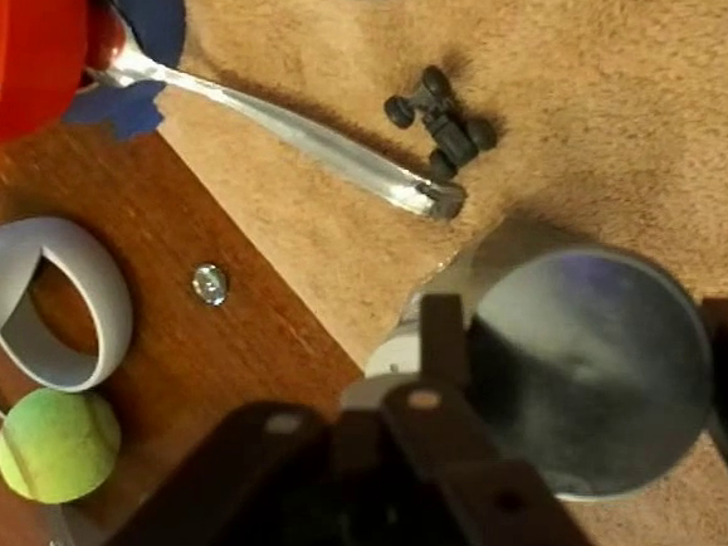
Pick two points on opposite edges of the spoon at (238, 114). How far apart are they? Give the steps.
True size ~ 16.0 cm
Endpoints: (112, 50), (447, 220)
Size in pixels = sqrt((447 - 112)**2 + (220 - 50)**2) = 376 px
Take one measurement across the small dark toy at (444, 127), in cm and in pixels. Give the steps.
True size ~ 3.5 cm
Endpoints: (415, 88), (470, 162)
Size in pixels = sqrt((470 - 415)**2 + (162 - 88)**2) = 92 px
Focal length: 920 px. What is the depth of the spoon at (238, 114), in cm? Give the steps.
Depth = focal length * true size / size in pixels = 920 * 16.0 / 376 = 39.1 cm
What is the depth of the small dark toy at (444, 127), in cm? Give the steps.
Depth = focal length * true size / size in pixels = 920 * 3.5 / 92 = 35.0 cm
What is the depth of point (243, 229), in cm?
42.6
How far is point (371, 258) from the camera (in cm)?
39.7
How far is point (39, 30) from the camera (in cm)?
34.9
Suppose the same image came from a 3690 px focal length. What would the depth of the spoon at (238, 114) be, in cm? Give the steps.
Depth = focal length * true size / size in pixels = 3690 * 16.0 / 376 = 157.0 cm
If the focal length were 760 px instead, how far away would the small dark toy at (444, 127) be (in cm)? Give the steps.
Depth = focal length * true size / size in pixels = 760 * 3.5 / 92 = 28.9 cm
